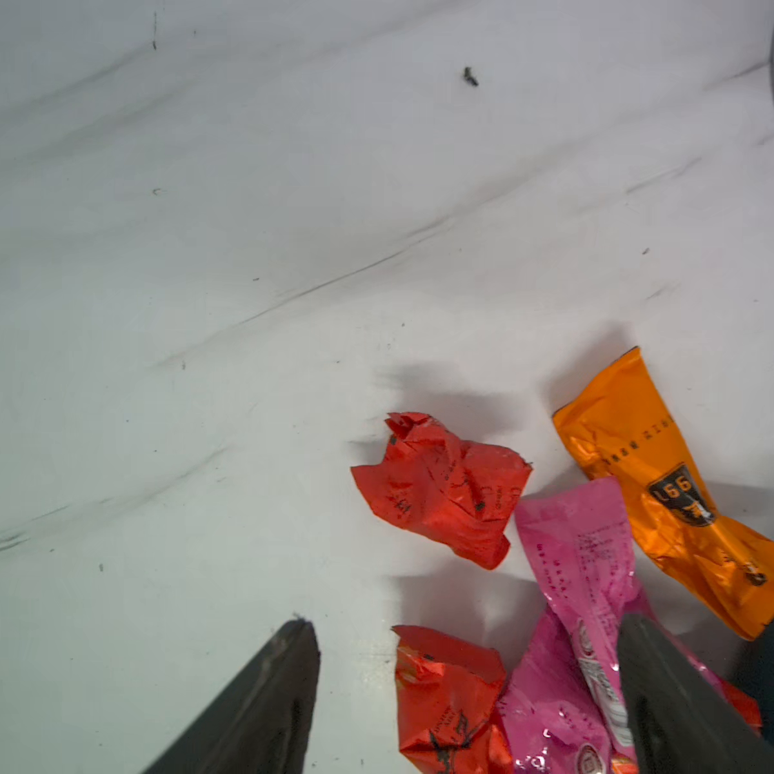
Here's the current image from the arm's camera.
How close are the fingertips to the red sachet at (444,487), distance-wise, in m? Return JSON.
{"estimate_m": 0.084}
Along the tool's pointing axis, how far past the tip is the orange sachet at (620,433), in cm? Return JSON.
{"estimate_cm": 10.8}
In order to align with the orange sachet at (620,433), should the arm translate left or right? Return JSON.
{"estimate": "right"}
